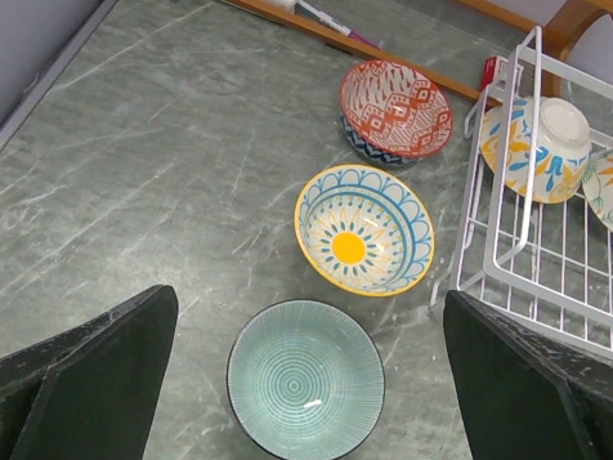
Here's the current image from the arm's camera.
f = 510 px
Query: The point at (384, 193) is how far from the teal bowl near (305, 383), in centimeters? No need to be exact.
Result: 18
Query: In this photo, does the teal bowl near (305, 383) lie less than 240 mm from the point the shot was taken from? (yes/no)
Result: no
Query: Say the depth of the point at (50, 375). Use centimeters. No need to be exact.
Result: 8
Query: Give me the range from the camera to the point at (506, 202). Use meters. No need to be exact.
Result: 0.54
